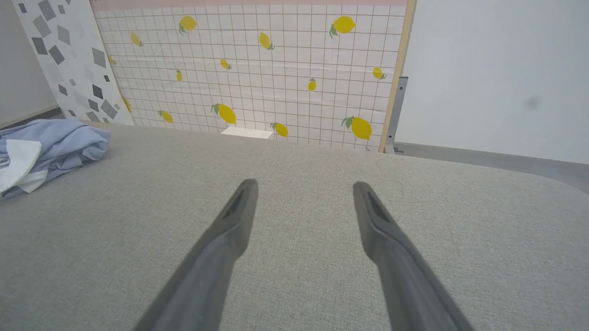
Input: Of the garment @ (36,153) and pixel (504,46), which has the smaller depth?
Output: garment @ (36,153)
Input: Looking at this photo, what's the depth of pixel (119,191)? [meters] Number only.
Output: 0.361
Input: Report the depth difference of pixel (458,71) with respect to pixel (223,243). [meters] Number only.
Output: 0.846
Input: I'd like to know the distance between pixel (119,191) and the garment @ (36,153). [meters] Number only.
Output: 0.147
